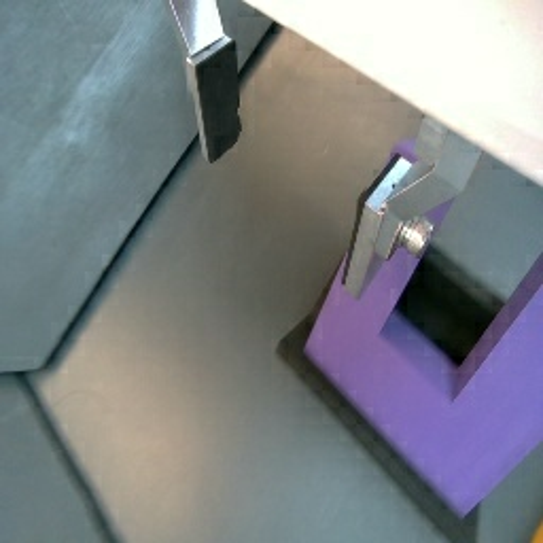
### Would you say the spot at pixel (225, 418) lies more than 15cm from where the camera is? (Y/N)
Y.

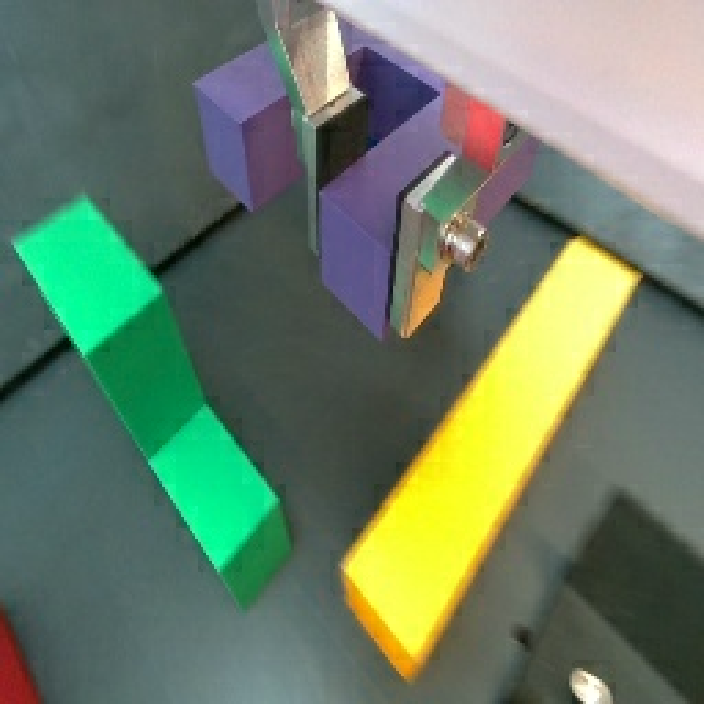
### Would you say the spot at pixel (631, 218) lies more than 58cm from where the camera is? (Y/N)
N.

